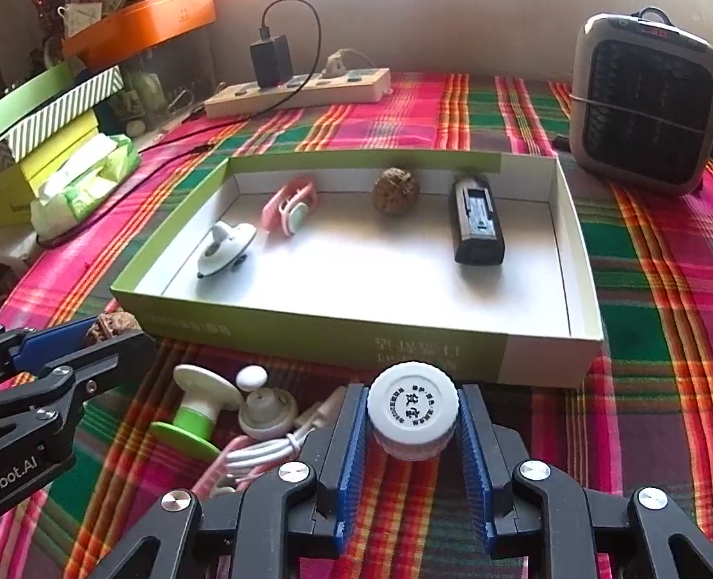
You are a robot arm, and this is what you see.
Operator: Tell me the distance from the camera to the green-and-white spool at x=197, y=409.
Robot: 14.7 cm
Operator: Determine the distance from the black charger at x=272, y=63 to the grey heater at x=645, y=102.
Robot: 42.9 cm
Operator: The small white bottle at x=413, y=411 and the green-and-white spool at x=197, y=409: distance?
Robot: 9.2 cm
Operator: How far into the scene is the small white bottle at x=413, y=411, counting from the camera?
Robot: 10.7 cm
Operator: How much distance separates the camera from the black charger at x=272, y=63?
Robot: 44.4 cm
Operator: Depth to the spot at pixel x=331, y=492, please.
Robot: 7.4 cm
